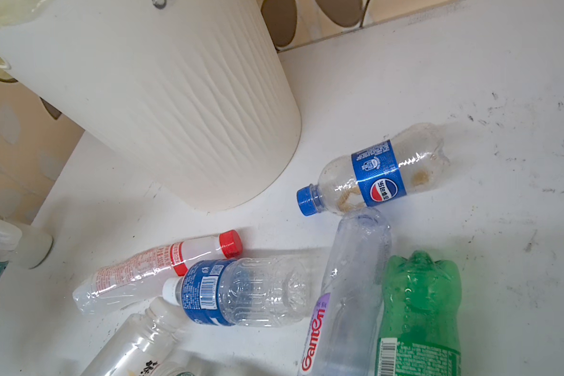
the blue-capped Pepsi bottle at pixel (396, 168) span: 15 cm
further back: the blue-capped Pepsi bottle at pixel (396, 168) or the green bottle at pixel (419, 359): the blue-capped Pepsi bottle
